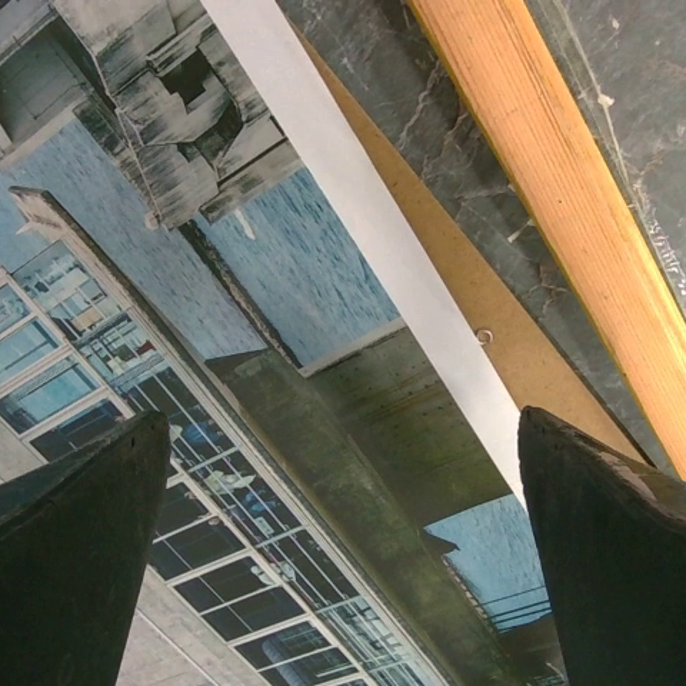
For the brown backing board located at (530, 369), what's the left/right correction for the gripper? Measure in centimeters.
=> 5.2 centimeters right
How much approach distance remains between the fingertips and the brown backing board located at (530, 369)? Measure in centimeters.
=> approx. 2.1 centimeters
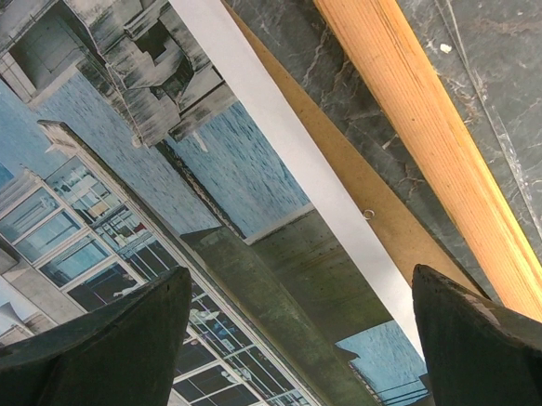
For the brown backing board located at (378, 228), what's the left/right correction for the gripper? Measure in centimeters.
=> 3.1 centimeters right
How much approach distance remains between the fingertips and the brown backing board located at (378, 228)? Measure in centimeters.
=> approx. 1.9 centimeters
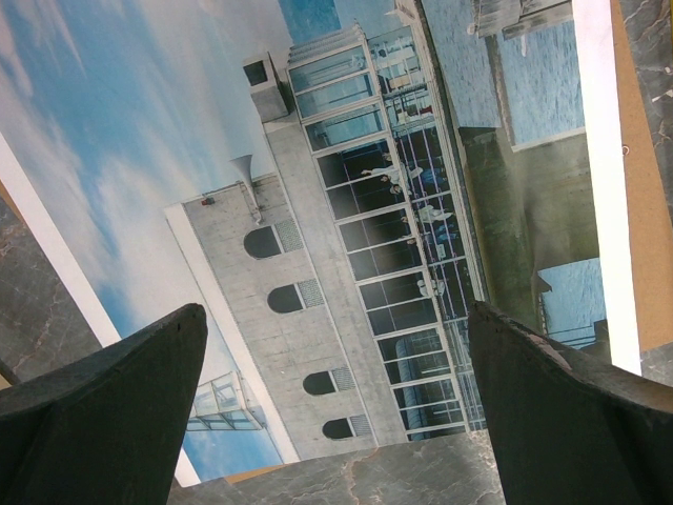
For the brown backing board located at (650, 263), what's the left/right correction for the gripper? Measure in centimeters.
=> 16.0 centimeters right
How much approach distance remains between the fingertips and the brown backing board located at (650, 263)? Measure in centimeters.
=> approx. 6.0 centimeters
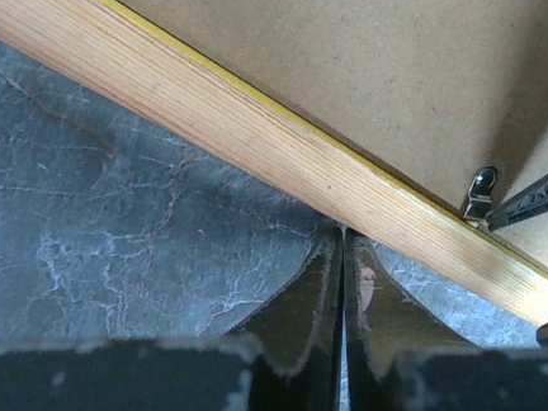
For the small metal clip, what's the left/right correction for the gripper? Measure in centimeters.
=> 3.9 centimeters right
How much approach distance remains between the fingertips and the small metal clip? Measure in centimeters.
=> approx. 1.1 centimeters
